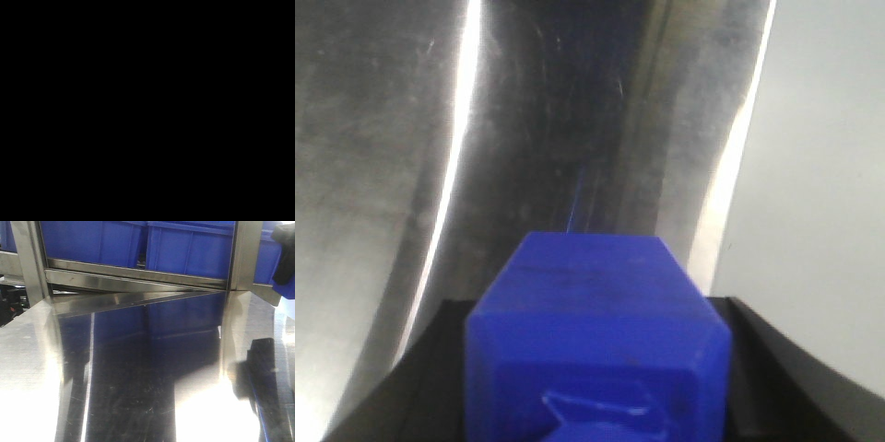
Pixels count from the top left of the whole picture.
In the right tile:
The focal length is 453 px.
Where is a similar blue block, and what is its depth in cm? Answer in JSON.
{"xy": [595, 305], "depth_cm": 7.8}
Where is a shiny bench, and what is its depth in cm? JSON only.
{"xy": [554, 111], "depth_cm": 21.7}
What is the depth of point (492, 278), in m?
0.218
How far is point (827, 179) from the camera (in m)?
0.938
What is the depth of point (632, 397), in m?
0.065
